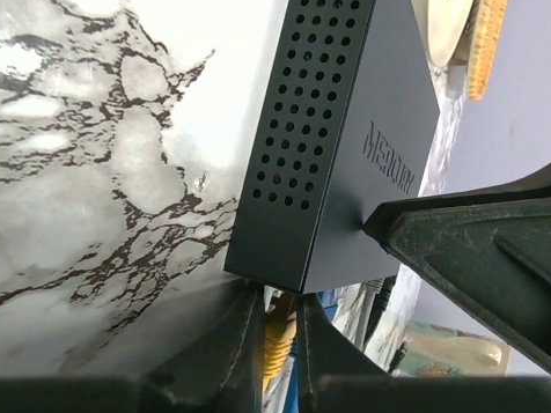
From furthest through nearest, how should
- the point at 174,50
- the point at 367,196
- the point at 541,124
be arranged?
1. the point at 541,124
2. the point at 367,196
3. the point at 174,50

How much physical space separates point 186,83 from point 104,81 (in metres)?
0.022

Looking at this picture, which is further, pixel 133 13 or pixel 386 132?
pixel 386 132

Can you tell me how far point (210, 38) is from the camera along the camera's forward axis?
10.4 centimetres

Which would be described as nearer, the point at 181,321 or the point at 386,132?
the point at 181,321

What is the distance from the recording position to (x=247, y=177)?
0.429 ft

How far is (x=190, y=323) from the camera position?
0.121m

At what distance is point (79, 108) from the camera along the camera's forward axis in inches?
3.06

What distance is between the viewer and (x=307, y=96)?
5.05 inches

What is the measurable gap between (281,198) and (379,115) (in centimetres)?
5.1

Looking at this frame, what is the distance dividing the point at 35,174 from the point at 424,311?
69.1 cm

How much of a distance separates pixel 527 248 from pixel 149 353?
0.122 metres

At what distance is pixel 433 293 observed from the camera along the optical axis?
0.680m

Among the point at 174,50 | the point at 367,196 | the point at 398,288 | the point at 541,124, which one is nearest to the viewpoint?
the point at 174,50

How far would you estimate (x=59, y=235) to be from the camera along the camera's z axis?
7.9cm

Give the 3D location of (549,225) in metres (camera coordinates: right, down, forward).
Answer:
(0.092, 0.006, 0.145)

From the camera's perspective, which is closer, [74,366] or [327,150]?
[74,366]

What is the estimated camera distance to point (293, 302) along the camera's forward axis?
0.148m

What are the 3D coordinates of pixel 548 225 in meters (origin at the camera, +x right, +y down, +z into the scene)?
(0.091, 0.006, 0.145)

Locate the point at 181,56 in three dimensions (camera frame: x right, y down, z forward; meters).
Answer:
(-0.019, -0.031, 0.097)

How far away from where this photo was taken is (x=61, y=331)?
3.29 inches

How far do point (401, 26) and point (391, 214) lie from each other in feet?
0.207

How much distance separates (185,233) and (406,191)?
0.459 ft
